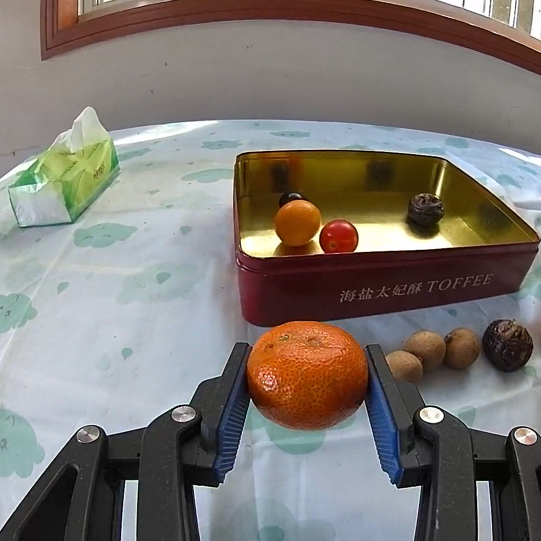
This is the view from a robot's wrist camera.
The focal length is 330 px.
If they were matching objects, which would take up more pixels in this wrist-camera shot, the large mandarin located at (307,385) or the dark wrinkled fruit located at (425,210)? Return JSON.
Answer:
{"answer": "the large mandarin"}
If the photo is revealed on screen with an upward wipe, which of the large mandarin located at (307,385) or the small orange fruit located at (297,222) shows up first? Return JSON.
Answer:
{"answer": "the large mandarin"}
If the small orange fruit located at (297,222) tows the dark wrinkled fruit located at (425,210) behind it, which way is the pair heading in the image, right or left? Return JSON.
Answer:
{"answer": "left"}
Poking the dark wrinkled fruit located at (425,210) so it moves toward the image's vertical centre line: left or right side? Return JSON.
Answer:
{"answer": "right"}
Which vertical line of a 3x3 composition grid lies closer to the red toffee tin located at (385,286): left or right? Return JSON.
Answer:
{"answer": "right"}
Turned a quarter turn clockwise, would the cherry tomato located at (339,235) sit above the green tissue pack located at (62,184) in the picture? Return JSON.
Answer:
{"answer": "no"}
